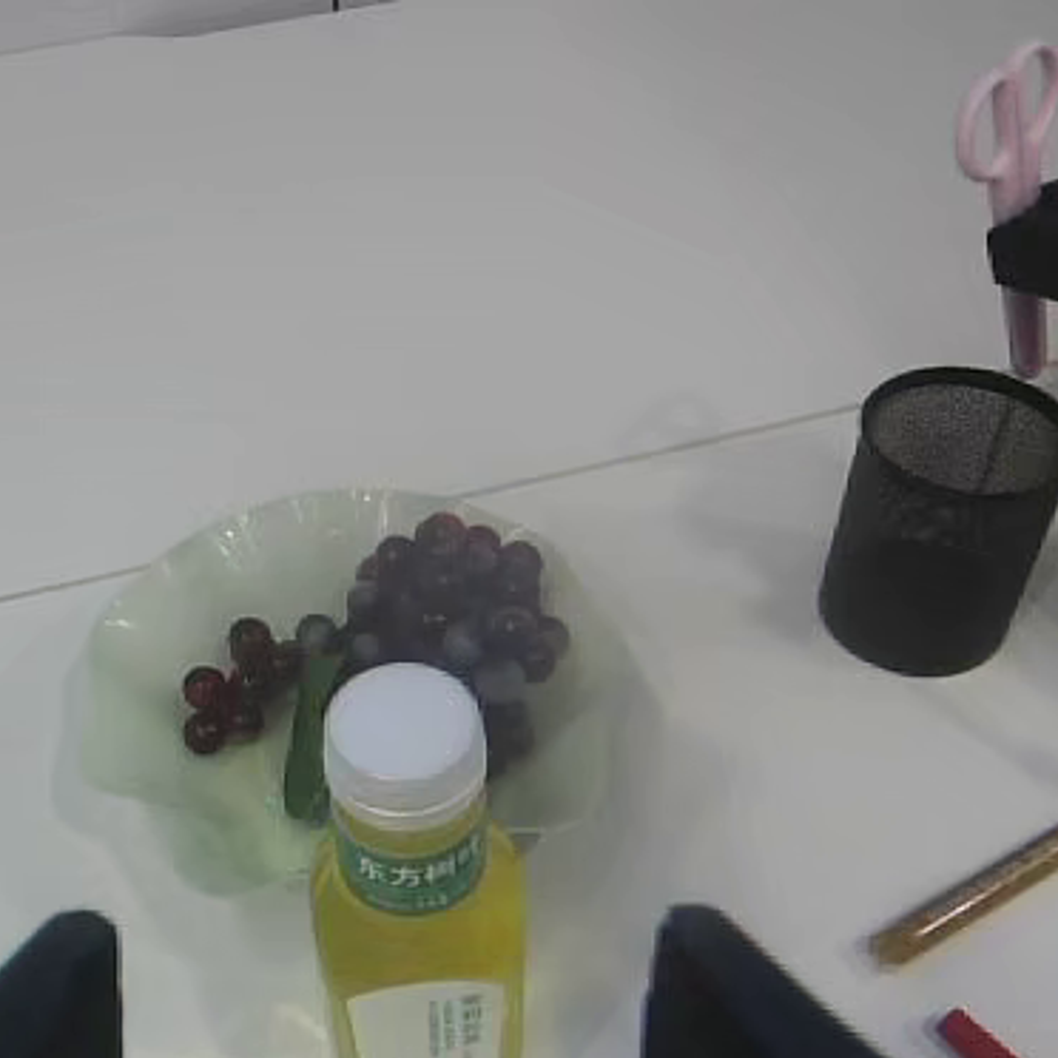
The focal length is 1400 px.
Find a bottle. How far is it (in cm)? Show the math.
Pixel: (416, 880)
Opposite edges: (314, 922), (521, 911)
Apparent size = √((521 − 314)² + (922 − 911)²) = 207 px
Actual size ≈ 5.7 cm
Depth = focal length × actual size / apparent size = 1400 × 5.7 / 207 = 38.6 cm
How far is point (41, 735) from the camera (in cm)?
61.1
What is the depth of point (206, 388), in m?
0.769
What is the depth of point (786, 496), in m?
0.683
